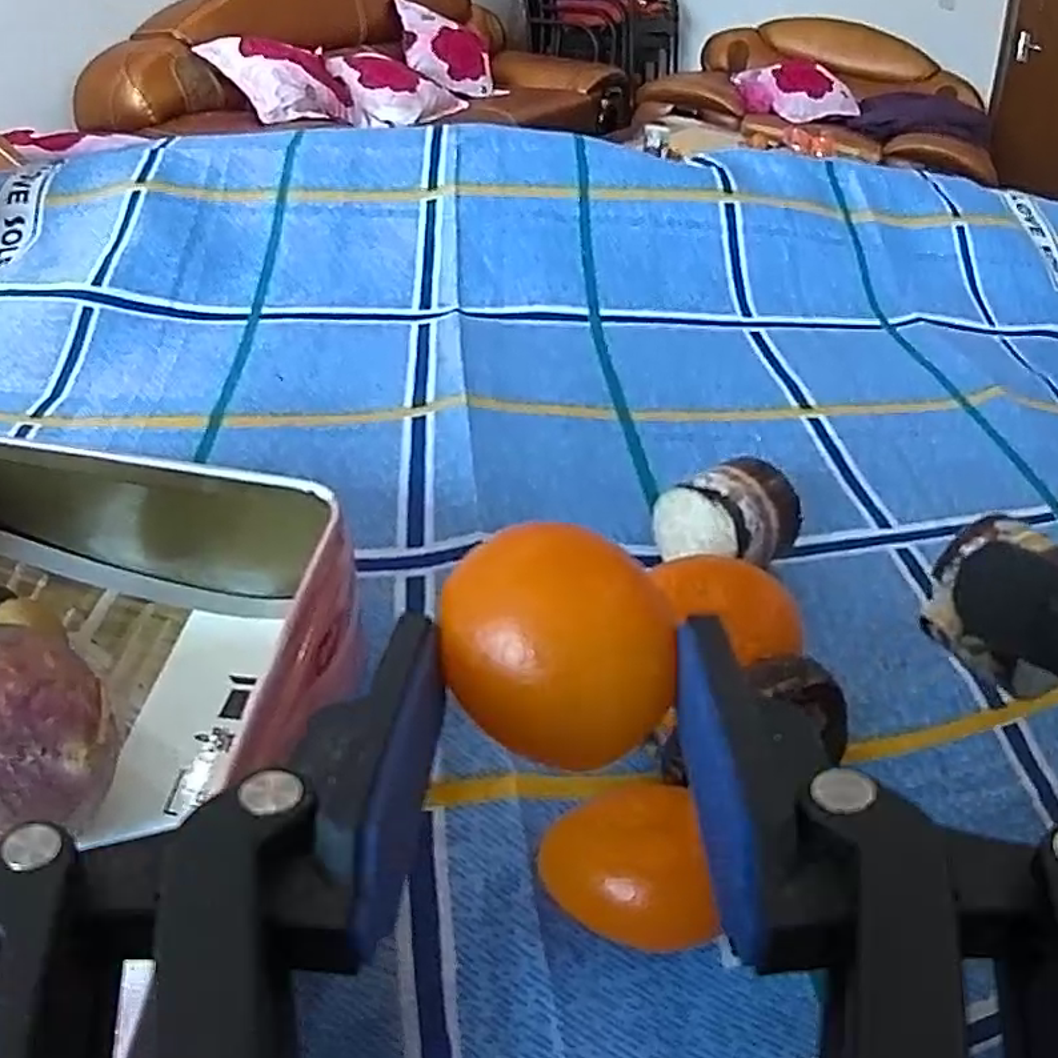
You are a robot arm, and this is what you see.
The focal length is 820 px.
### Order the reddish round fruit at (554, 629) and the blue checked cloth at (473, 329) by distance to the camera: which is closest?
the reddish round fruit

### Check whether the width of the reddish round fruit at (554, 629) is under 9 centimetres. Reply YES or NO.
YES

